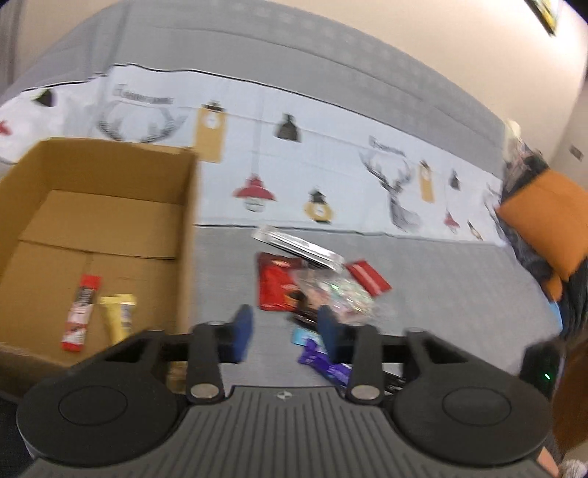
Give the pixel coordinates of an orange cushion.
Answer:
[544,217]

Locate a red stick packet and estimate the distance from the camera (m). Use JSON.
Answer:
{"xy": [81, 312], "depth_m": 0.239}

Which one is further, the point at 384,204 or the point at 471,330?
the point at 384,204

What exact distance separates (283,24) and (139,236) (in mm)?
590

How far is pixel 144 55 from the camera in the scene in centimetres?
41.8

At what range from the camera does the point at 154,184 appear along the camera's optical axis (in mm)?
400

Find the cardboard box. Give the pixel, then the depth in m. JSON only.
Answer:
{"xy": [110, 161], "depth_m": 0.353}

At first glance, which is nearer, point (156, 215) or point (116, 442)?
point (116, 442)

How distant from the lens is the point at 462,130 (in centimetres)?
76.1

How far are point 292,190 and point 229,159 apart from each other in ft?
0.472

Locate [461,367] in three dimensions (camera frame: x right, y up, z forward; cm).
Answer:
(5.2, -3.6, 6.3)

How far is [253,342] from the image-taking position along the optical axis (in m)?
0.330

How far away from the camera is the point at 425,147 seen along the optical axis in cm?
72.7

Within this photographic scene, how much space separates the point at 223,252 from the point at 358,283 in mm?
237

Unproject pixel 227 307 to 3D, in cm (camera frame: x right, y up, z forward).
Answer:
(-8.1, -8.3, 35.9)

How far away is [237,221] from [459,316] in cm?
48.5

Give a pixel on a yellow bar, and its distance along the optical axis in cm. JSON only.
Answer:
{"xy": [119, 320], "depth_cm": 23.7}

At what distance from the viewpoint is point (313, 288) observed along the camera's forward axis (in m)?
0.388

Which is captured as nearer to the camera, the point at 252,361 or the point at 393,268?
the point at 252,361

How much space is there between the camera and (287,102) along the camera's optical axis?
0.558 m

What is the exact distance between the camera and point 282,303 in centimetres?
38.0
